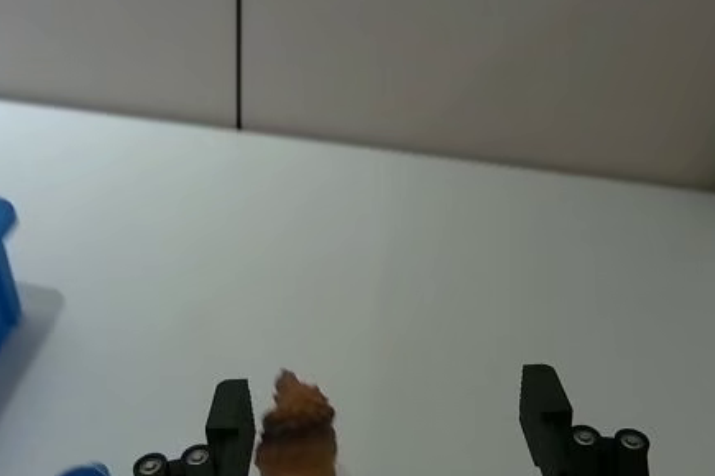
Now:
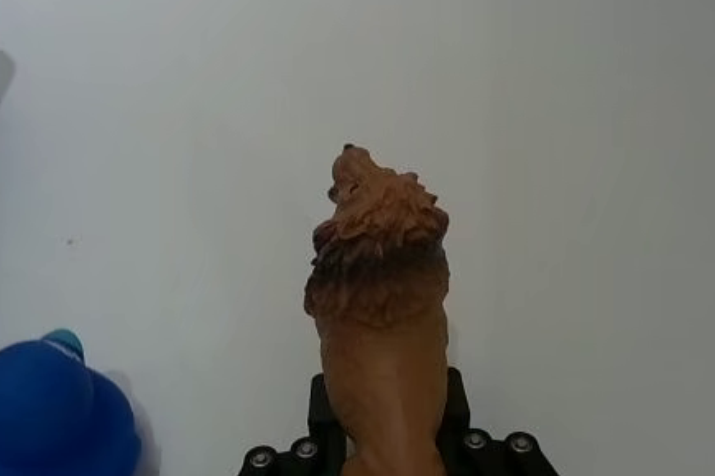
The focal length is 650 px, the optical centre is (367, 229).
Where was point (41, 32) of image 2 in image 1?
[84, 276]
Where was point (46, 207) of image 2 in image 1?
[82, 394]
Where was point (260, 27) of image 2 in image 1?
[230, 274]
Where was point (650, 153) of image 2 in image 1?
[486, 358]
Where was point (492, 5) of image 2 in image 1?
[388, 259]
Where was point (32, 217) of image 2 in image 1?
[72, 400]
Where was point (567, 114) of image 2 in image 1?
[433, 332]
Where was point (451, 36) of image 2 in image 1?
[358, 280]
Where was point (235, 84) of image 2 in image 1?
[212, 313]
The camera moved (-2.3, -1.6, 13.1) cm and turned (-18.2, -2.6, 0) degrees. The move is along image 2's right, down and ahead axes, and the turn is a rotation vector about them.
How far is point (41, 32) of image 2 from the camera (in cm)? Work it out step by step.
Match in image 1: (84, 276)
Lens distortion: small
Corrected for the turn = (84, 276) rotated by (18.2, 2.6, 0) degrees = (111, 67)
Disparity in x = 111 - 41 = 70 px
Pixels from centre = 111 - 367 = -256 px
Depth = (focal length × move right - pixels from centre × move ahead) / disparity = (650 × (-2.3) - (-256) × 13.1) / 70 = (-1495 - (-3353.6)) / 70 = 1858.6 / 70 = 26.6 cm
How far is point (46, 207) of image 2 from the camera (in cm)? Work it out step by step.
Match in image 1: (82, 394)
Lens distortion: small
Corrected for the turn = (82, 394) rotated by (18.2, 2.6, 0) degrees = (124, 183)
Disparity in x = 124 - 46 = 78 px
Pixels from centre = 124 - 367 = -243 px
Depth = (focal length × move right - pixels from centre × move ahead) / disparity = (650 × (-2.3) - (-243) × 13.1) / 78 = (-1495 - (-3183.3)) / 78 = 1688.3 / 78 = 21.6 cm
